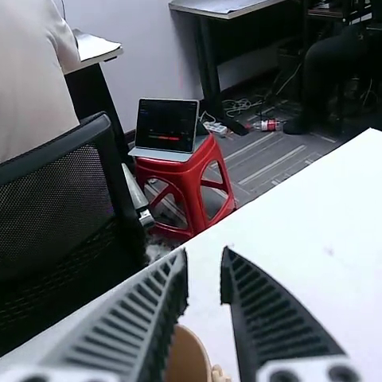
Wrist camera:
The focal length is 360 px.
Looking through the camera, the grey floor at (272,158) is about 6 ft away.
Ranking the laptop at (165,127) and pixel (248,130) by depth, the farther comes out as pixel (248,130).
The camera's distance to pixel (147,45) is greater than its distance to pixel (300,326) by 6 ft.
The camera sees the red stool at (183,179) at a depth of 4 ft.
The real-world distance between pixel (119,195) and the grey floor at (272,158) is approximately 4 ft.
The camera sees pixel (273,20) at a depth of 7 ft.
